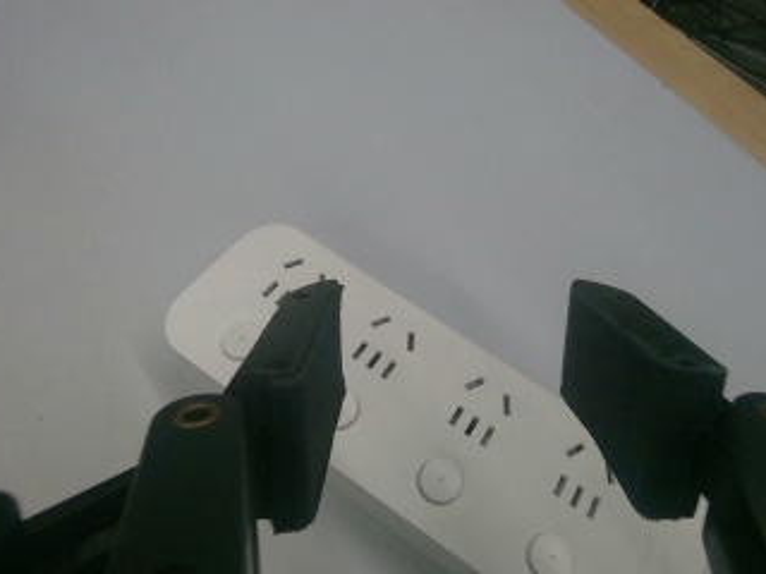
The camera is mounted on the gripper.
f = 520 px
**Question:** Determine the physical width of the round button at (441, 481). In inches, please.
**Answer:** It's about 0.5 inches across.

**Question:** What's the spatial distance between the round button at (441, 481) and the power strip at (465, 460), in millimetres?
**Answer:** About 12 millimetres apart.

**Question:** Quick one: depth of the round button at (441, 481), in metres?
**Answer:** Close to 0.172 metres.

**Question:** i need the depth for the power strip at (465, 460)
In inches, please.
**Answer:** Somewhere near 7.0 inches.

